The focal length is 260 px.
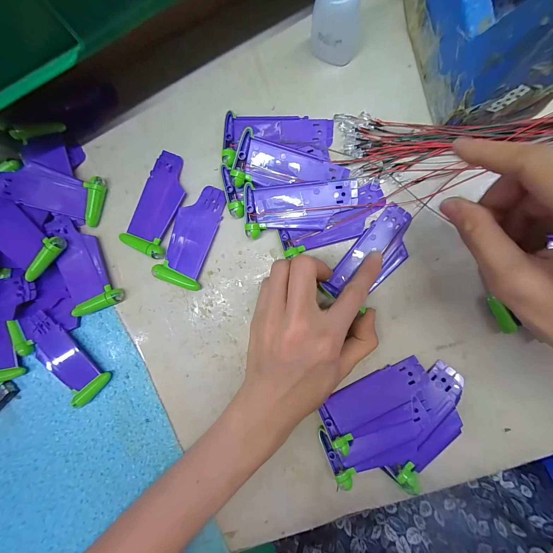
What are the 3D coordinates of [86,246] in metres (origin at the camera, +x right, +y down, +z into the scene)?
(-0.173, -0.027, 0.236)

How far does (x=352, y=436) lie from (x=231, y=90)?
0.305 meters

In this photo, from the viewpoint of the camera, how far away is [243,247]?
0.228 meters

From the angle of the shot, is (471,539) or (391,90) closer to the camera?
(391,90)

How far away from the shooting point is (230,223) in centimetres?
22.8

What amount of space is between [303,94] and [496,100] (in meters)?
0.137

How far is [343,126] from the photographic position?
0.211 meters

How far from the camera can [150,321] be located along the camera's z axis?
0.786 feet

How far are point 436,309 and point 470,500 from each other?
0.798 ft

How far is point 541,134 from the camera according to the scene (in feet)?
0.639

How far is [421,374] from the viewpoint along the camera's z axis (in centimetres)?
20.4

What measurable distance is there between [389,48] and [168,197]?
219mm

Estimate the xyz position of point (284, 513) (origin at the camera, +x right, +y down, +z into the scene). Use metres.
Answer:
(0.007, 0.205, 0.225)

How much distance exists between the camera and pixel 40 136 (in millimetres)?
231

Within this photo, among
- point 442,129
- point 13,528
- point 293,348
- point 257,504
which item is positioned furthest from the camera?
point 13,528

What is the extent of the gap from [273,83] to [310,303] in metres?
0.191

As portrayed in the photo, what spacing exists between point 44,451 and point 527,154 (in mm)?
423

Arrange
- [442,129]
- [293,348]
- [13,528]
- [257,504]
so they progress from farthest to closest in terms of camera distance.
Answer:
[13,528] → [257,504] → [442,129] → [293,348]

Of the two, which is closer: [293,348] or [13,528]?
[293,348]

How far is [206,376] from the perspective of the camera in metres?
0.233

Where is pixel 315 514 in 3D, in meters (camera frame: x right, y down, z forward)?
(0.033, 0.202, 0.221)

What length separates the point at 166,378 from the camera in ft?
0.774

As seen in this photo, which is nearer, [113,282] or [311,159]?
[311,159]
